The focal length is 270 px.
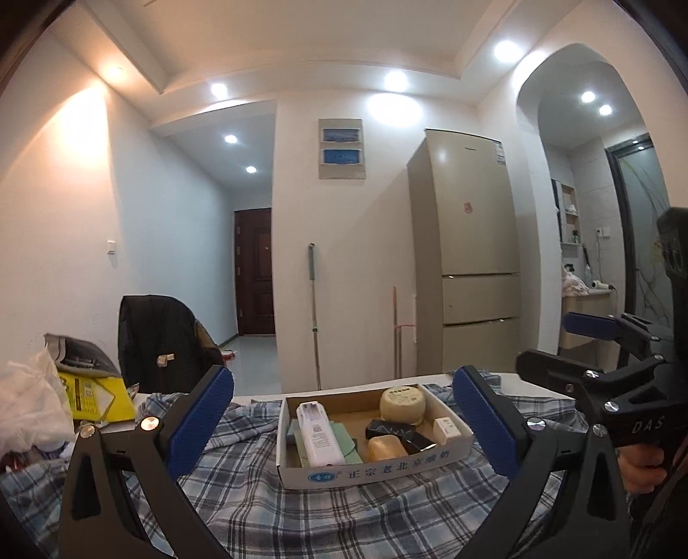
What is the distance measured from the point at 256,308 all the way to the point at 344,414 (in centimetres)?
421.1

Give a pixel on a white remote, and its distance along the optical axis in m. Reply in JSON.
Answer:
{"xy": [319, 434], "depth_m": 0.290}

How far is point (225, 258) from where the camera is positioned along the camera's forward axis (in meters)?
3.950

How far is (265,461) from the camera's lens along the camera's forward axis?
0.926 ft

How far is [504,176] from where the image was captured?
1.248m

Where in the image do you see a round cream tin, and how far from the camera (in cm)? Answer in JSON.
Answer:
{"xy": [402, 403], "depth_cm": 36.4}

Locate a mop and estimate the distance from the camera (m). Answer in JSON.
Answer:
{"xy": [314, 314], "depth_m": 1.714}

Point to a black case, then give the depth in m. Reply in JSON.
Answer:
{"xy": [394, 430], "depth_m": 0.336}

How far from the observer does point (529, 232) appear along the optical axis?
143.5 centimetres

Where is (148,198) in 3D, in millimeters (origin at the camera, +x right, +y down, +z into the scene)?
(-1784, -833, 1813)

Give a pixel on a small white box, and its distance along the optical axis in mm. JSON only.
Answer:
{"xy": [447, 428], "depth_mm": 285}

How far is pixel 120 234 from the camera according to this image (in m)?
1.477

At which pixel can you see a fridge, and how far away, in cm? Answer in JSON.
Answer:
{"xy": [469, 254], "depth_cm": 126.0}

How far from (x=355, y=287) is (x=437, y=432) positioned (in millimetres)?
1454

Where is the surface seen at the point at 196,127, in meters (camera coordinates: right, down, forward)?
(-1.368, -1.512, 1.827)

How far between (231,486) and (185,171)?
3.255 metres

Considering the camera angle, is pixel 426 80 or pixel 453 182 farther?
pixel 426 80

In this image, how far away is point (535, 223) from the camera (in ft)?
4.468

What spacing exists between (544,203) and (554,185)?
44.64 inches

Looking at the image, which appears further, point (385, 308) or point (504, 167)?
point (385, 308)

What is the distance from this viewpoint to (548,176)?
1.339 meters

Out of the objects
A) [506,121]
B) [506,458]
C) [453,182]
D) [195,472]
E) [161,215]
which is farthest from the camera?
[161,215]

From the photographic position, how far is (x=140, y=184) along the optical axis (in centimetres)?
166.9
